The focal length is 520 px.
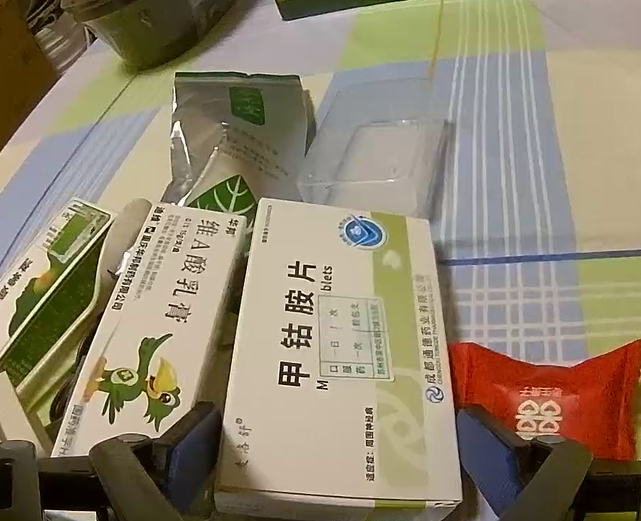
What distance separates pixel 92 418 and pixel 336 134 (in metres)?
0.22

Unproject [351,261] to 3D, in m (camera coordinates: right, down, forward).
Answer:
(0.010, 0.000, 0.174)

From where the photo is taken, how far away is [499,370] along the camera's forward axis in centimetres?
15.4

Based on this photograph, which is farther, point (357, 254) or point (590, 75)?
point (590, 75)

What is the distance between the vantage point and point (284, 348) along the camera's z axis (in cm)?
15.1

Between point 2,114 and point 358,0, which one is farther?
point 2,114

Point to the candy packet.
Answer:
(551, 400)

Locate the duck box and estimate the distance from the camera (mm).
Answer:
(153, 336), 162 mm

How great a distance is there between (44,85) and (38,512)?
1405 millimetres

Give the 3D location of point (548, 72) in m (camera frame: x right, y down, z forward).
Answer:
(0.139, -0.117, 0.292)

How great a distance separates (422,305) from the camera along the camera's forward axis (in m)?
0.16

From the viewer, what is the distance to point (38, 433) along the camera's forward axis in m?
0.17

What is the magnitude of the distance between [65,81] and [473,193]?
49.6 centimetres

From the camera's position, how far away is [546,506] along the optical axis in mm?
69

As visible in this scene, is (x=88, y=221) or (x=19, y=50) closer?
(x=88, y=221)

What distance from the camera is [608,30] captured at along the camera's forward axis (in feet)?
1.01

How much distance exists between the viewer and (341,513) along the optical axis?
0.409 feet

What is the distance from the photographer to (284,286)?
166mm

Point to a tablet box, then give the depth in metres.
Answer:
(345, 350), 0.151 metres
